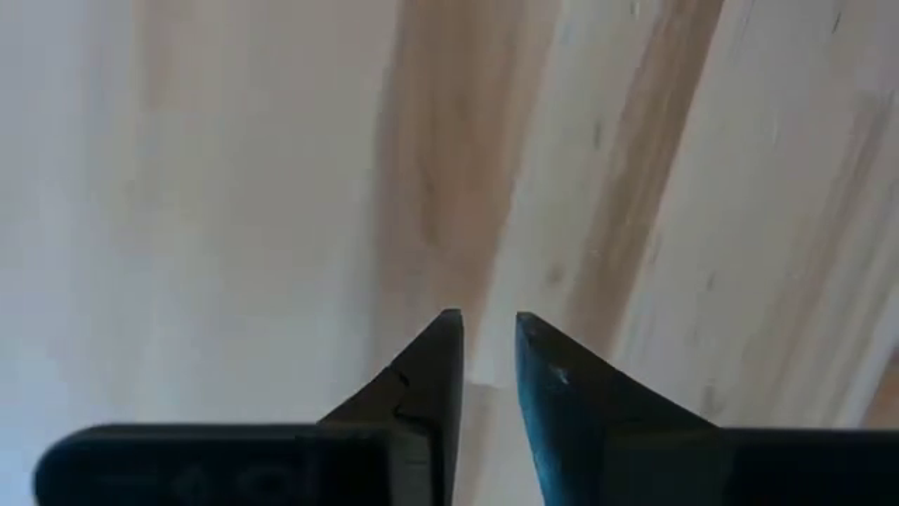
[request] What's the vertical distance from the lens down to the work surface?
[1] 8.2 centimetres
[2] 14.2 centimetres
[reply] [2] 14.2 centimetres
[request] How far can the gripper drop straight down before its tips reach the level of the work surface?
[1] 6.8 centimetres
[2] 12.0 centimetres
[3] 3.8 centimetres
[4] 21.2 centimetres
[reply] [3] 3.8 centimetres
